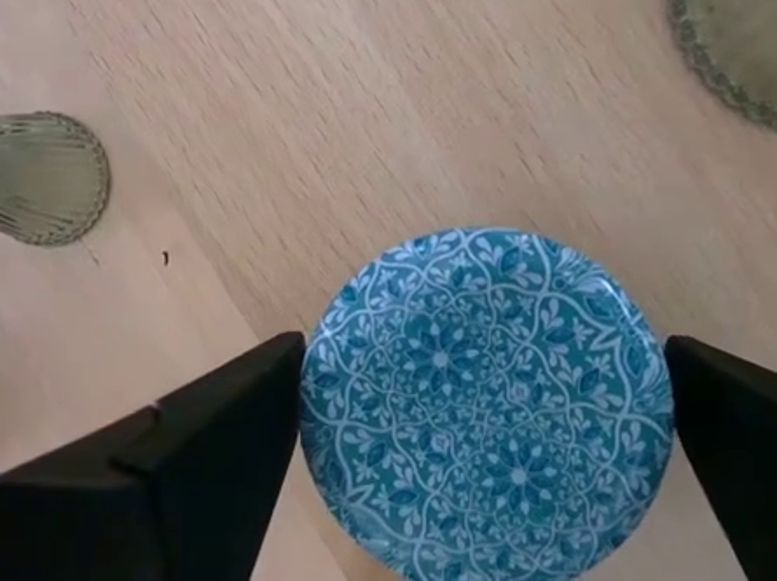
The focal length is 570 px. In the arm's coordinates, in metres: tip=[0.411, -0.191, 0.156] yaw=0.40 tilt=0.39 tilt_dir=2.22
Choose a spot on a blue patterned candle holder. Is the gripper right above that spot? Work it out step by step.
Blue patterned candle holder: pixel (488, 405)
Going straight down, the gripper lands at: (491, 361)
Offset right in the image ≈ 0.000 m
Offset up in the image ≈ -0.002 m
Image right, in the arm's axes = (cos(yaw), sin(yaw)) = (cos(0.40), sin(0.40)) = (0.921, 0.389)
Image up, in the arm's axes = (-sin(yaw), cos(yaw)) = (-0.389, 0.921)
Move = offset right · image right + offset up · image up = 0.000 · (0.921, 0.389) + (-0.002) · (-0.389, 0.921) = (0.001, -0.002) m
Goal = tip + move = (0.411, -0.191) + (0.001, -0.002) = (0.412, -0.193) m
Length of the move = √(0.001² + (-0.002)²) = 0.002 m
Lined up (within 0.02 m)? 0.002 < 0.02, so yes
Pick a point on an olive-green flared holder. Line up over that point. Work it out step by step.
Olive-green flared holder: pixel (35, 175)
Going straight down, the gripper lands at: (491, 361)
Offset right in the image ≈ -0.216 m
Offset up in the image ≈ 0.063 m
Image right, in the arm's axes = (cos(yaw), sin(yaw)) = (cos(0.40), sin(0.40)) = (0.921, 0.389)
Image up, in the arm's axes = (-sin(yaw), cos(yaw)) = (-0.389, 0.921)
Move = offset right · image right + offset up · image up = -0.216 · (0.921, 0.389) + 0.063 · (-0.389, 0.921) = (-0.223, -0.026) m
Goal = tip + move = (0.411, -0.191) + (-0.223, -0.026) = (0.188, -0.217) m
Length of the move = √((-0.223)² + (-0.026)²) = 0.225 m
Lined up before moving (within 0.02 m)? 0.225 ≥ 0.02, so no
